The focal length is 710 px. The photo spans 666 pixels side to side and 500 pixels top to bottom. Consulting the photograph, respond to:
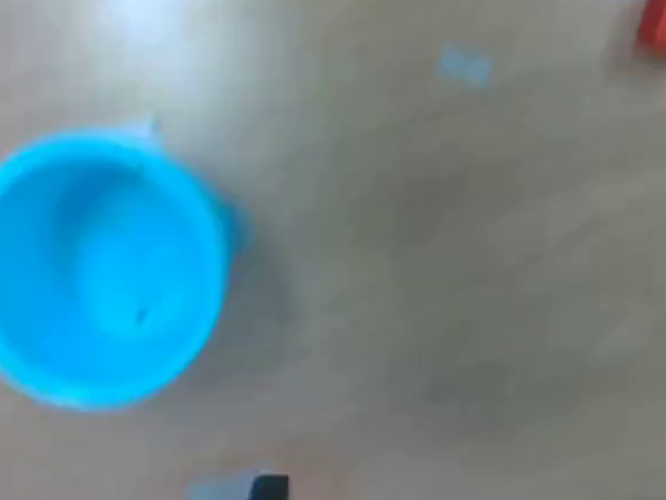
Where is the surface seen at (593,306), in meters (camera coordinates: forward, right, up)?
(0.344, 0.127, -0.028)

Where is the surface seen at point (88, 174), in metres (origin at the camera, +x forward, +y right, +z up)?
(0.321, -0.109, 0.034)

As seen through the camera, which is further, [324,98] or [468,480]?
[468,480]

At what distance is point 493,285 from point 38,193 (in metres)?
0.209

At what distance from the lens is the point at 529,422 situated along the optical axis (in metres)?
0.355

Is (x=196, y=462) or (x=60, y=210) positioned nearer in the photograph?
(x=60, y=210)

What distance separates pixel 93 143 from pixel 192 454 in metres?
0.173

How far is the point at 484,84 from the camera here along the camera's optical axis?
0.326 m

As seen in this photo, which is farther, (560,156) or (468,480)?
(468,480)

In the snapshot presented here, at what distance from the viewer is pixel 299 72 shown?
12.86 inches

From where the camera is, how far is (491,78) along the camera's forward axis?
12.83 inches

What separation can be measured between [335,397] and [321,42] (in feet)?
0.561

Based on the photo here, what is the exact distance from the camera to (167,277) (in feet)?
1.105

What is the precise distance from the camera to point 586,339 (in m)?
0.347

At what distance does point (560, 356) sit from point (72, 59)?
0.885 feet

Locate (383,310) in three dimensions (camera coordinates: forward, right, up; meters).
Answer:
(0.346, 0.025, -0.030)

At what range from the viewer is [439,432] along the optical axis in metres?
0.357

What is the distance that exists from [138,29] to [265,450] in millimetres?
211

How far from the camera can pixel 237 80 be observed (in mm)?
328

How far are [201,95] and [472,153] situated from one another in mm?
129

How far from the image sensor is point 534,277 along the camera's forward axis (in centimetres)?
34.2
